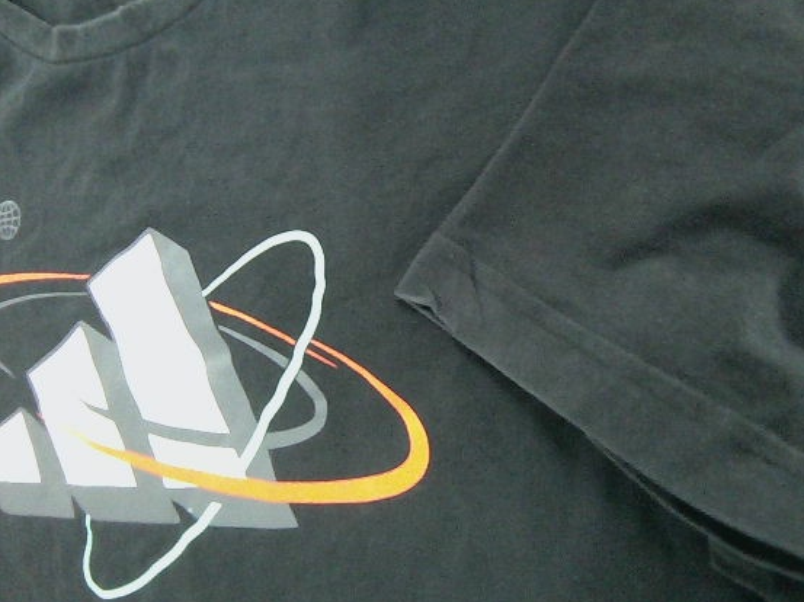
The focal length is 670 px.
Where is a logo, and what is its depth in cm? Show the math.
Position in the image: (144, 428)
Edge pixels: (125, 249), (227, 525)
Apparent span = √((227 - 125)² + (525 - 249)²) = 294 px
Actual span ≈ 11.6 cm
Depth = focal length · actual span / apparent span = 670 · 11.6 / 294 = 26.4 cm
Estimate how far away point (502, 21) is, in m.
0.220
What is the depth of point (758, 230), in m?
0.175
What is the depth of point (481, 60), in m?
0.222
